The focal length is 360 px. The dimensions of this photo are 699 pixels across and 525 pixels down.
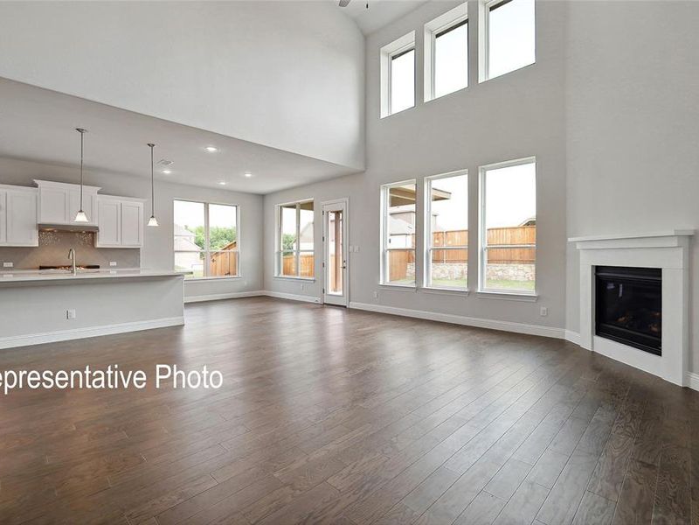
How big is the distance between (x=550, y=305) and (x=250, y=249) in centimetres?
765

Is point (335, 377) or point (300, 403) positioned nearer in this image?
point (300, 403)

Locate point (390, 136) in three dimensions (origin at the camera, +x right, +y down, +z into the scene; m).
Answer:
(0.80, -2.46, 6.96)

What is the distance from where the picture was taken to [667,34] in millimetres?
3363

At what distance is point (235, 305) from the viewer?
8.18 m

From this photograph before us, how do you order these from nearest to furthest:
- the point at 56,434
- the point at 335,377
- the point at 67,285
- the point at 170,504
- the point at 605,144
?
the point at 170,504 < the point at 56,434 < the point at 335,377 < the point at 605,144 < the point at 67,285

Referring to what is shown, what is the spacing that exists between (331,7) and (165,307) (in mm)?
6227

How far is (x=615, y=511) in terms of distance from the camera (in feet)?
5.19

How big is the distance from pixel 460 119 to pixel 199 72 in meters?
4.02

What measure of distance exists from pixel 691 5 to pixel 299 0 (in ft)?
17.8

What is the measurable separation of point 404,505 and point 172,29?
5655 millimetres

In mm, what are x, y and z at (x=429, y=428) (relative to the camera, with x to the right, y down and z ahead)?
(529, 1093, 2346)

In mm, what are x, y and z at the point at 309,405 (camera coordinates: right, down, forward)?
(-302, 1088, 2713)

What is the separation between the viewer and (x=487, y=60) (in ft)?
18.6

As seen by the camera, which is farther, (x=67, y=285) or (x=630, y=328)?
(x=67, y=285)

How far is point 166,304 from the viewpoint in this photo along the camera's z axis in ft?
19.1

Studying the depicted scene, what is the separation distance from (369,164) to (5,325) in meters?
6.16

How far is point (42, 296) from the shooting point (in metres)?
4.70

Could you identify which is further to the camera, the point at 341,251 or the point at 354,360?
the point at 341,251

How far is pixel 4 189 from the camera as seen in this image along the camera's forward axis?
239 inches

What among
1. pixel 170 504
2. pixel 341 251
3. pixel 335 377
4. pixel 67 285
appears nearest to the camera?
pixel 170 504

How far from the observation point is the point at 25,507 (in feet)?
5.32

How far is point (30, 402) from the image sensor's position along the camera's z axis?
282 cm
